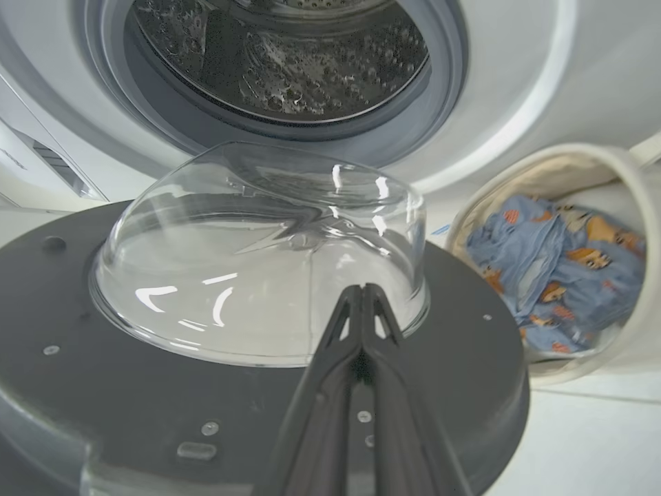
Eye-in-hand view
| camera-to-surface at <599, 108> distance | 257 millimetres |
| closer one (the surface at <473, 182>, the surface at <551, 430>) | the surface at <473, 182> |
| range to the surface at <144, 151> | 386 millimetres |
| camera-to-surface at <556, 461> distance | 500 millimetres |
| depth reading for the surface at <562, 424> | 504 millimetres |
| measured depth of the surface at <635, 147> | 291 millimetres |
